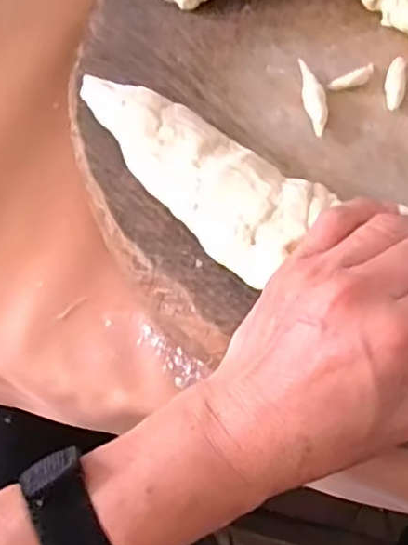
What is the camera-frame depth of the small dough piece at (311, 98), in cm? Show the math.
Edges: (308, 66), (317, 136)
Physical span across the view ≈ 3.5 cm
Apparent span = √((317 − 308)² + (136 − 66)²) = 71 px
Focal length ≈ 650 px
Distance = focal length × physical span ÷ apparent span = 650 × 3.5 ÷ 71 = 32.0 cm
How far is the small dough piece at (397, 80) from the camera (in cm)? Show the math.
Edges: (398, 57), (393, 110)
Physical span across the view ≈ 2.7 cm
Apparent span = √((398 − 393)² + (110 − 57)²) = 53 px
Distance = focal length × physical span ÷ apparent span = 650 × 2.7 ÷ 53 = 33.1 cm
